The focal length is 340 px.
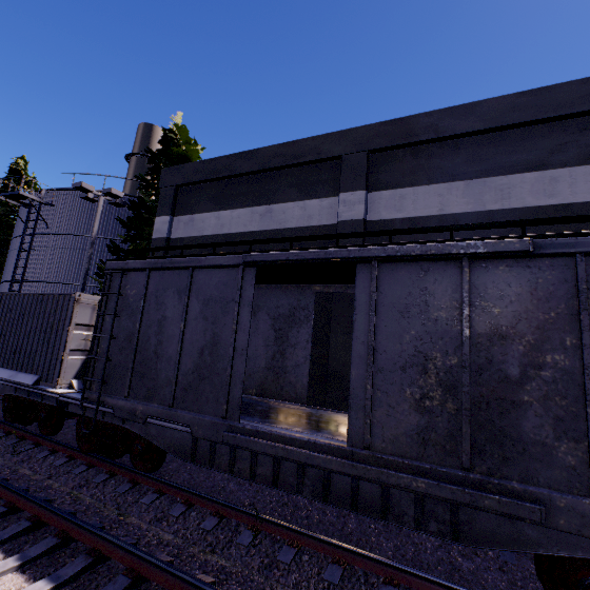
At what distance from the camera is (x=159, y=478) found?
23.6 ft

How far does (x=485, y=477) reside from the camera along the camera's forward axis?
4390mm

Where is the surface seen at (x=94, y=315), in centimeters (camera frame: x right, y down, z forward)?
(-597, 60, 1015)

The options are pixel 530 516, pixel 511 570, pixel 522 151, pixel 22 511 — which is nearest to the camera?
pixel 530 516

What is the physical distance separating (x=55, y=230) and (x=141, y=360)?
19089 mm

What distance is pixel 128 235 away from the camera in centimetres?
1855

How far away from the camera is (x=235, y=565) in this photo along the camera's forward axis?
5.22 metres

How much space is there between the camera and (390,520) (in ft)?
16.3

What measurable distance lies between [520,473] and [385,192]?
887 cm

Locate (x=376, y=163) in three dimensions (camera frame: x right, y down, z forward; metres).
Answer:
(2.80, -4.52, 11.39)

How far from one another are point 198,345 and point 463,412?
486cm

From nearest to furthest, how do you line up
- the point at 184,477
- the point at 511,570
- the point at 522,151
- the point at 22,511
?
the point at 511,570 < the point at 22,511 < the point at 184,477 < the point at 522,151

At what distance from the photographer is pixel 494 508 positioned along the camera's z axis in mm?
4172

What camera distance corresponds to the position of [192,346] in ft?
22.9

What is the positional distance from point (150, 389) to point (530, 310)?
7060mm

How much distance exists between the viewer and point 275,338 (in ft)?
31.1

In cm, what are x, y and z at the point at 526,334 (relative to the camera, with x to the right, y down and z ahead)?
(307, 52, 445)

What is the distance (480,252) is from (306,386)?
558 cm

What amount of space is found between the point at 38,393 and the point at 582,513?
11787 mm

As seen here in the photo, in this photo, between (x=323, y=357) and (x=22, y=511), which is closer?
(x=22, y=511)

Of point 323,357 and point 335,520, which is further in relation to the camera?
point 323,357

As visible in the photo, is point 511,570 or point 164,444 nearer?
point 511,570

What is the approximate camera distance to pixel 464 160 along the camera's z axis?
10.1 m
